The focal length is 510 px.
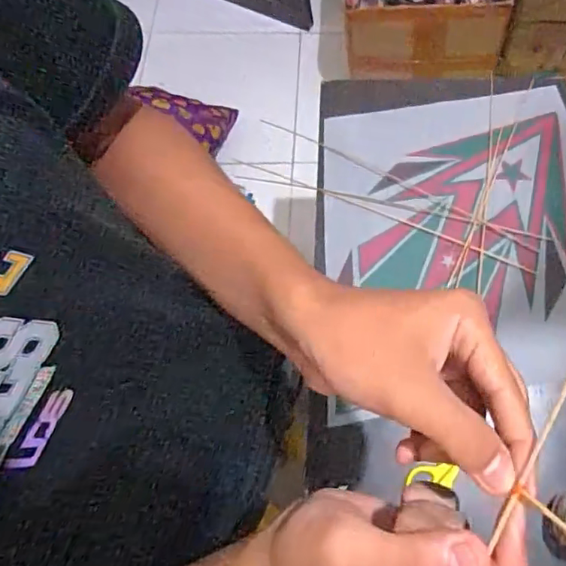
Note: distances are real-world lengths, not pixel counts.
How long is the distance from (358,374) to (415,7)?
116.4 cm

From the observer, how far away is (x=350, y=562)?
253mm

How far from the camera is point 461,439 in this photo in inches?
9.39

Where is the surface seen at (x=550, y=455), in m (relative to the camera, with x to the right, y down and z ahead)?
(0.311, 0.195, 0.592)

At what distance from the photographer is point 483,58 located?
1.213m

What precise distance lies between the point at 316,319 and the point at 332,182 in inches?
18.67

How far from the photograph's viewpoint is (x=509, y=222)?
2.146 feet

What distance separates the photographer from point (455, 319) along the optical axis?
0.260 m

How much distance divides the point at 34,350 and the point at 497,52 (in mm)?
1308

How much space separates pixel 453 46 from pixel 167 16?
1.021 m

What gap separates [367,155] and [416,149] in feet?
0.239

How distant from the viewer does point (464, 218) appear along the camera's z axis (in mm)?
665

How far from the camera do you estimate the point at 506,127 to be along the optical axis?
699 mm

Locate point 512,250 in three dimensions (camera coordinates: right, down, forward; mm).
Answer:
(306, -40, 644)

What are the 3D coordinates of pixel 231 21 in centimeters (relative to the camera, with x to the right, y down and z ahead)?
(-17.6, -90.4, 171.4)

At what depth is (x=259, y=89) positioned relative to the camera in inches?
69.66

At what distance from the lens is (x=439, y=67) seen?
1290 millimetres

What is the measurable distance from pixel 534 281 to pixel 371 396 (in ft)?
1.569
